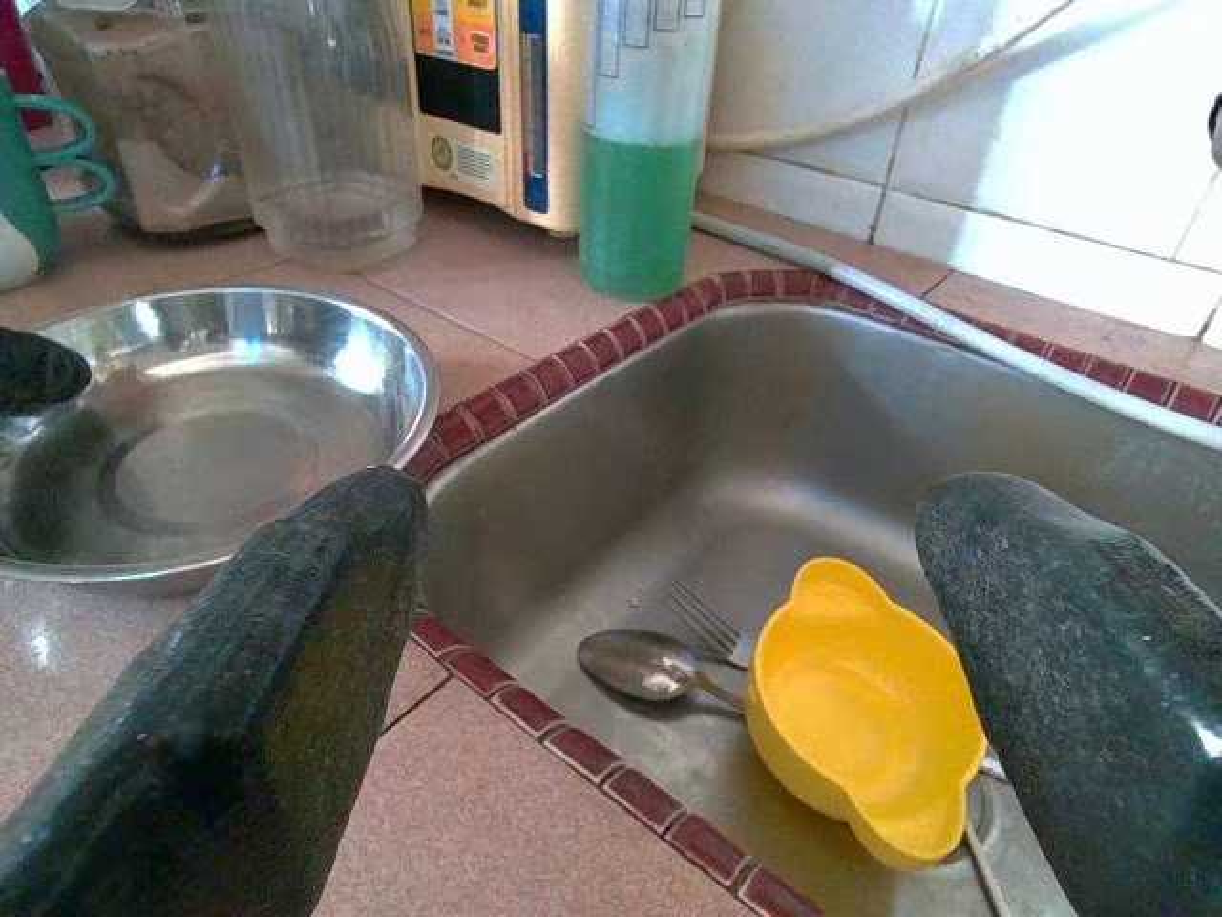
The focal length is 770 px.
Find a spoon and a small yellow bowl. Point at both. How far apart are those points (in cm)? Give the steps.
Spoon: at (640, 665), depth ≈ 41.4 cm
Small yellow bowl: at (862, 711), depth ≈ 39.0 cm
Offset across the image ≈ 11.3 cm
Depth offset = 41.4 − 39.0 = 2.4 cm
Straight-line distance = √(offset across the image² + depth offset²) = √(11.3² + 2.4²) = 11.6 cm
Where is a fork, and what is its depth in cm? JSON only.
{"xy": [707, 621], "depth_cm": 44.9}
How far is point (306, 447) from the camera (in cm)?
29.6
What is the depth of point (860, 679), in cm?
40.0
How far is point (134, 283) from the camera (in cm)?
40.4
